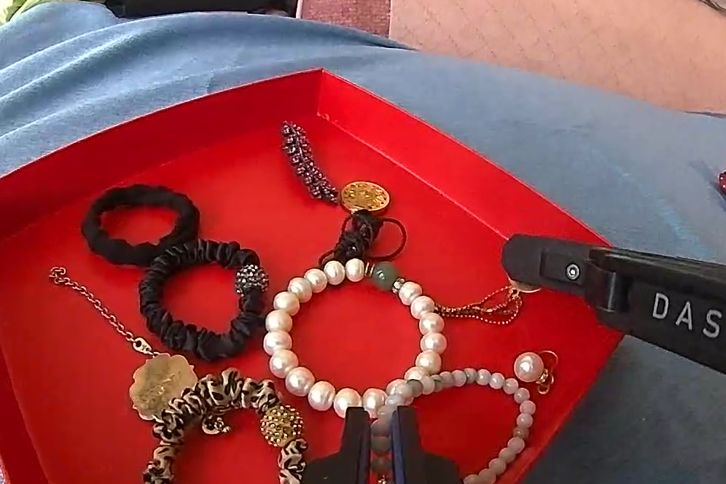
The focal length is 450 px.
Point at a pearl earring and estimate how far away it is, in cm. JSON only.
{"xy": [531, 367], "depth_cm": 16.3}
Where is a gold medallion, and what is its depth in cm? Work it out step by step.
Pixel: (365, 197)
Edge pixels: (339, 196), (390, 196)
Apparent size = 390 - 339 = 51 px
Physical size ~ 2.6 cm
Depth = focal length * physical size / apparent size = 450 * 2.6 / 51 = 22.9 cm
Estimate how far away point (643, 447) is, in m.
0.155
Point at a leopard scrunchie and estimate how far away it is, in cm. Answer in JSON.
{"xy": [173, 442], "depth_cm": 12.1}
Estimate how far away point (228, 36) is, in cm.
35.9
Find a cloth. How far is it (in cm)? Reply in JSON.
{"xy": [605, 146], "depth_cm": 33.8}
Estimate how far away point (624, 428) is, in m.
0.160
